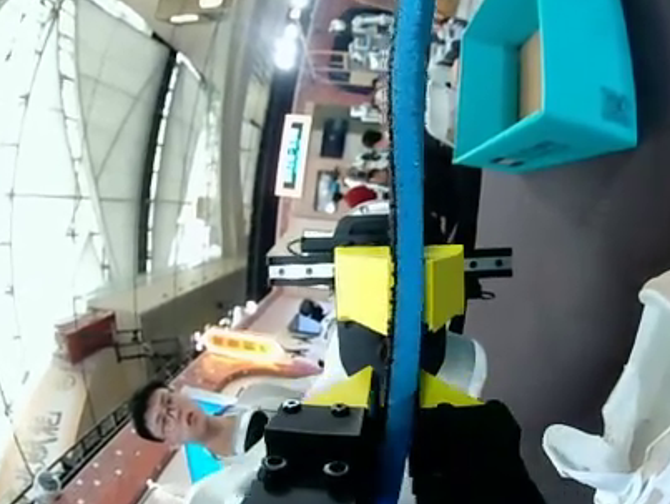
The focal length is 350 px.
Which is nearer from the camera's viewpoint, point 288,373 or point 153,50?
point 288,373

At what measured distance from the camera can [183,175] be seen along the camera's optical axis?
653.6 cm

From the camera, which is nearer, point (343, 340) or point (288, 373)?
point (343, 340)

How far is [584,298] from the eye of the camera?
0.38 metres

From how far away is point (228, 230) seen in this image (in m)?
7.66

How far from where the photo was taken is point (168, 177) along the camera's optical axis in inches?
246.89

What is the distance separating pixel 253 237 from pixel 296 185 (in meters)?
1.57

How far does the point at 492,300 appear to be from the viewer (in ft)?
2.37

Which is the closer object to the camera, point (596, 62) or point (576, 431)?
point (576, 431)

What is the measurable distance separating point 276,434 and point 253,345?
5.30 metres

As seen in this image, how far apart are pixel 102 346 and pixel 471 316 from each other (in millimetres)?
5846

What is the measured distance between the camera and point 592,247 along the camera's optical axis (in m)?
0.37

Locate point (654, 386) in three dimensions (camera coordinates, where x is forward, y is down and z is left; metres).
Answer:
(0.172, 0.111, -0.241)

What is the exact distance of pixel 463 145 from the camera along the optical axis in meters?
0.63

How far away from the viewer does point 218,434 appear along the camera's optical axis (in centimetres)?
93.0

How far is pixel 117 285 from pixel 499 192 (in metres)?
6.32

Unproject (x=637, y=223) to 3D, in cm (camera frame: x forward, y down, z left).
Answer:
(28.4, -3.0, -33.6)

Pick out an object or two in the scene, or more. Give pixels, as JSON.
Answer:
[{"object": "insole", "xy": [414, 115]}]
